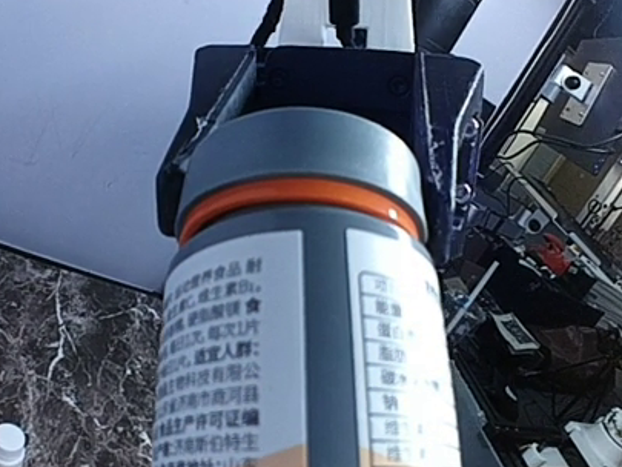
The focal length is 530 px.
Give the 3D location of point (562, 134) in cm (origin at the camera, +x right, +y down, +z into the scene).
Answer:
(41.5, -16.5, 79.1)

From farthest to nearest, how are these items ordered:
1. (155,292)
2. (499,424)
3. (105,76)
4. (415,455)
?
(499,424)
(155,292)
(105,76)
(415,455)

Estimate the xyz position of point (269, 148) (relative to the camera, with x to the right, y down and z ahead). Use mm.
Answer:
(-7, -15, 90)

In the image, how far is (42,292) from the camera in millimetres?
607

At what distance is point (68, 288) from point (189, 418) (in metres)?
0.646

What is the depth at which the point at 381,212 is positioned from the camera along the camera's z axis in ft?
0.291

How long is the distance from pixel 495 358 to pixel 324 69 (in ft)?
10.700

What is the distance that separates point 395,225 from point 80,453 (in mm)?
485

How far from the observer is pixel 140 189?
2.359 ft

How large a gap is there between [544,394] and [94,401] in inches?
127.40

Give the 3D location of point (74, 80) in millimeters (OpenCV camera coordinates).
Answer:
(-304, -199, 615)

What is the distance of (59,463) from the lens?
42.9cm

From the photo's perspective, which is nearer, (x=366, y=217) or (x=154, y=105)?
(x=366, y=217)

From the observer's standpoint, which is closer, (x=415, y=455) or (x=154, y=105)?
(x=415, y=455)

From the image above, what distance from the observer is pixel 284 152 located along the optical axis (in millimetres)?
89

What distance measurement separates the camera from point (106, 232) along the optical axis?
29.11 inches

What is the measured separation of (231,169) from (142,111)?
62.6 centimetres

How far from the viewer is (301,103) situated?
176 mm

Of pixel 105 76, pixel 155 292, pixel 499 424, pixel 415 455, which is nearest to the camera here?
pixel 415 455

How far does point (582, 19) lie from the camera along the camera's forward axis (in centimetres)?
72.0

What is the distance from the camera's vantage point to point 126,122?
663mm

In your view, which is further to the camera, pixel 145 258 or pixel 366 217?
pixel 145 258

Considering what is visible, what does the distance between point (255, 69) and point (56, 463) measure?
43.5cm
